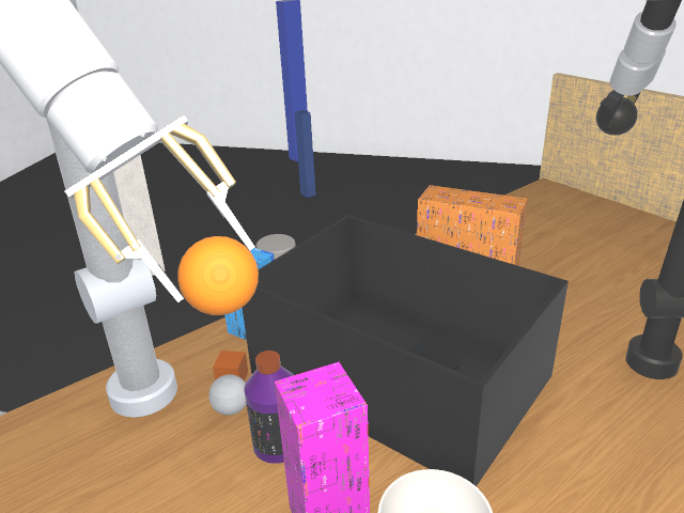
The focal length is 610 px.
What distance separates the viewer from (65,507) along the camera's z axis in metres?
0.748

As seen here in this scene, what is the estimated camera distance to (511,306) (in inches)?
35.61

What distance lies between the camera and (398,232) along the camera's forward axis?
98.1 centimetres

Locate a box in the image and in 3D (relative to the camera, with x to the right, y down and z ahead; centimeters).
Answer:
(324,441), at (-1.7, 18.3, 59.9)

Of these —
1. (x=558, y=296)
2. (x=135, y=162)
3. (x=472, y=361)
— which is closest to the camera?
(x=558, y=296)

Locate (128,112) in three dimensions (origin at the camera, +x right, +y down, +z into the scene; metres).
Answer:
(-0.160, -0.108, 0.455)

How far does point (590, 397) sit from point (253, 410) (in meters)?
0.485

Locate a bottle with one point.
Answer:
(265, 406)

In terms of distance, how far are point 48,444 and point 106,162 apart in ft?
1.789

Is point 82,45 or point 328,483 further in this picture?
point 328,483

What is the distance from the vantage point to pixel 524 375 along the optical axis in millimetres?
787

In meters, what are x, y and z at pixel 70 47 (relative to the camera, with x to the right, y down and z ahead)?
(-0.198, -0.152, 0.442)

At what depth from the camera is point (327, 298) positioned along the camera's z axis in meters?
1.053

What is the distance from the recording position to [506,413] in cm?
76.7

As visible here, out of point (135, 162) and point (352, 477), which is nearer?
point (352, 477)

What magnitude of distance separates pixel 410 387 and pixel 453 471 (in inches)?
4.81

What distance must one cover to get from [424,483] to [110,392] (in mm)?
462

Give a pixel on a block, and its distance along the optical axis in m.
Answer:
(231, 364), 0.910 m

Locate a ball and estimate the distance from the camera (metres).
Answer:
(228,394), 0.842 metres

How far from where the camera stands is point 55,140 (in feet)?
2.240

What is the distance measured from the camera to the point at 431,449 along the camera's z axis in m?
0.759
